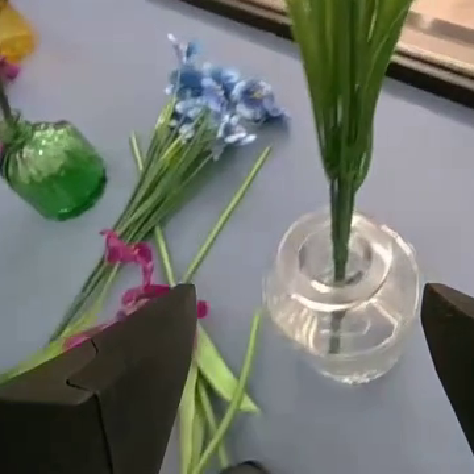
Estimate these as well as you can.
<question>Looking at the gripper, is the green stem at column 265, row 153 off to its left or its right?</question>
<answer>left</answer>
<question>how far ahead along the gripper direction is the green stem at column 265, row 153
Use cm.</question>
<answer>23.5</answer>
